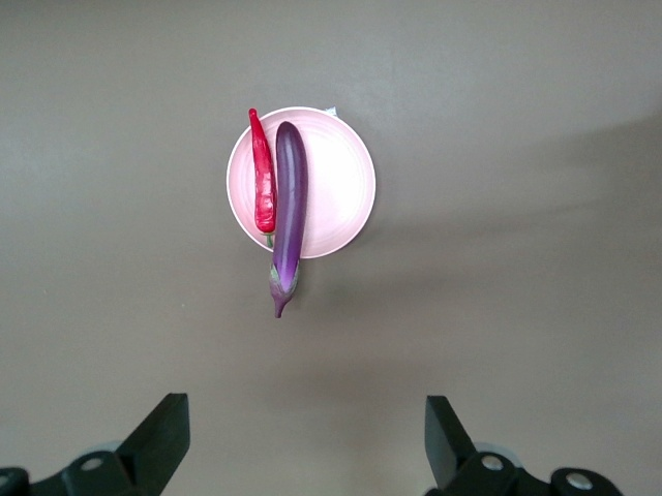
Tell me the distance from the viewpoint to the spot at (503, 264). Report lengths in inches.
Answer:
The depth is 21.7 inches.
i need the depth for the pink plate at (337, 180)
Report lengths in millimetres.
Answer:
Maybe 537 millimetres.
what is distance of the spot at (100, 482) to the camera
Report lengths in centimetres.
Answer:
Roughly 9.6 centimetres.
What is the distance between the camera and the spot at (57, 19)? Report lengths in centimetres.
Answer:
Roughly 52.4 centimetres.
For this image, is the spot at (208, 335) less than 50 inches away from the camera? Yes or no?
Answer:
yes
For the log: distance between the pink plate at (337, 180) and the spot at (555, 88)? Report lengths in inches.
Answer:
Straight line: 11.7 inches.
